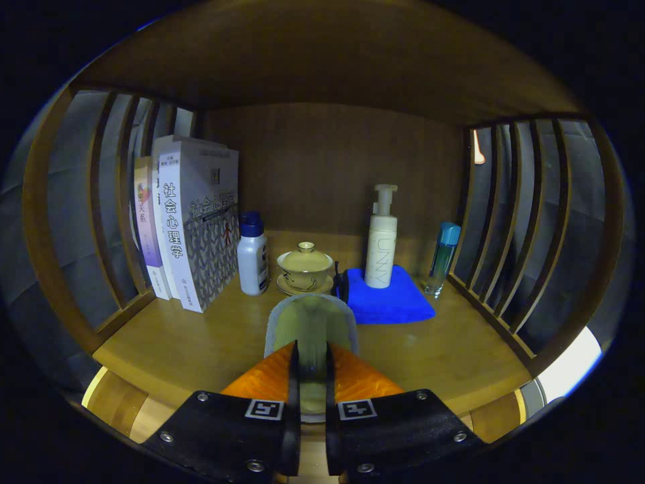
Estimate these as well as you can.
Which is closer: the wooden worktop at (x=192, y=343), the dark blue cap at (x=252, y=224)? The wooden worktop.
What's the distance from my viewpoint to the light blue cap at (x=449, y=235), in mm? 299 mm.
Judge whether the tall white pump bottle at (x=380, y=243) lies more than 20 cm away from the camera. Yes.
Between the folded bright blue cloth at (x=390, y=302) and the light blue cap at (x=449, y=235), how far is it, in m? 0.149 m.
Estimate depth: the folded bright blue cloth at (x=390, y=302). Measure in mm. 284 mm.
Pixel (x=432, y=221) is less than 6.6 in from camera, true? No.
